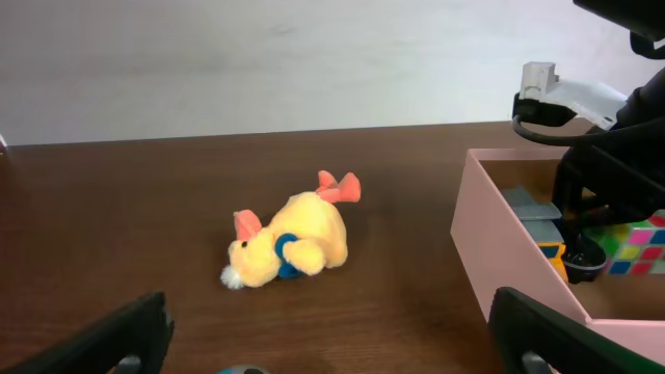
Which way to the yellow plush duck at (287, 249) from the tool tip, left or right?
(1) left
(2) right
1
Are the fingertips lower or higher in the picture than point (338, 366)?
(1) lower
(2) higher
2
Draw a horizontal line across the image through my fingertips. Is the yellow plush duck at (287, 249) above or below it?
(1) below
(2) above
2
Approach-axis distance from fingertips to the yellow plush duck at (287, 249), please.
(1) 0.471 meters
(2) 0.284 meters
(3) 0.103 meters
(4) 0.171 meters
4
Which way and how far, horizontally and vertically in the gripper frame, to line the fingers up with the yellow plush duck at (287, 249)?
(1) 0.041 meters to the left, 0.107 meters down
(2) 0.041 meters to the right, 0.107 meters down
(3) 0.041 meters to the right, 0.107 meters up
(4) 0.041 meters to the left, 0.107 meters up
1
